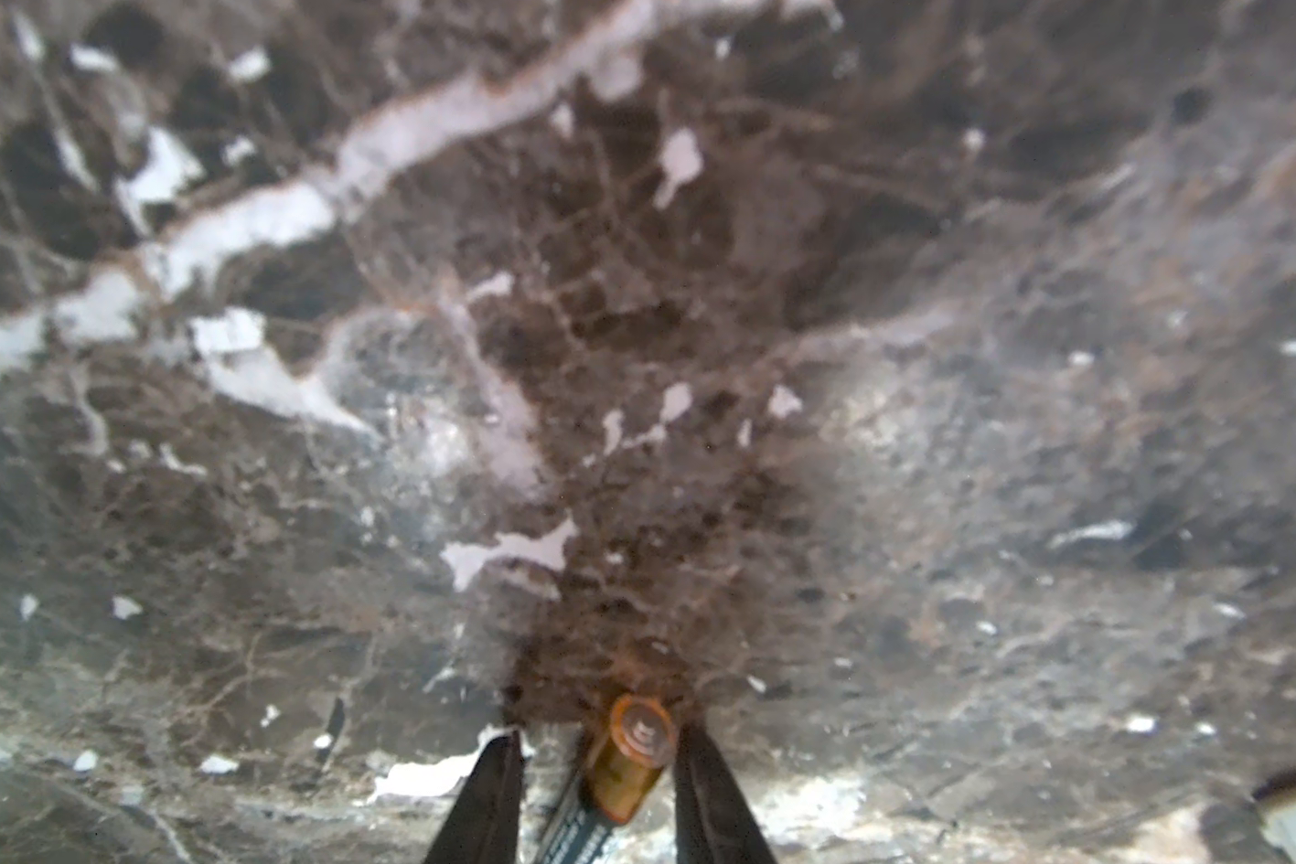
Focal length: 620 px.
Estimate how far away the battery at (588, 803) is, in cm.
9.1
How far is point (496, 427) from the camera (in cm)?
7.4
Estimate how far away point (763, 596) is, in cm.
8.1
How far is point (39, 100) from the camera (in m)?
0.06
